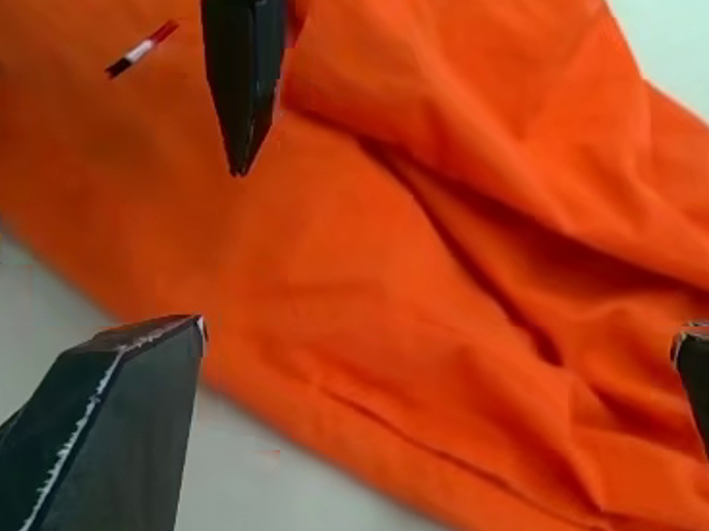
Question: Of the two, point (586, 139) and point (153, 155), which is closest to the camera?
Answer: Point (153, 155).

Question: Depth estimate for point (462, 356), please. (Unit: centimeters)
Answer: Approx. 24.5 centimetres.

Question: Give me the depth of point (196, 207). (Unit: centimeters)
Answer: Approx. 24.3 centimetres.

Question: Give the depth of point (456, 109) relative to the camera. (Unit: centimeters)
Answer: Approx. 27.5 centimetres.

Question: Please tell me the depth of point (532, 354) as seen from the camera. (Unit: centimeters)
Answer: Approx. 26.8 centimetres.

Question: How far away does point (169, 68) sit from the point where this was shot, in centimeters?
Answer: Approx. 25.7 centimetres.

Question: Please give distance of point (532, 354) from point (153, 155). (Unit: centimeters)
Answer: Approx. 14.4 centimetres.

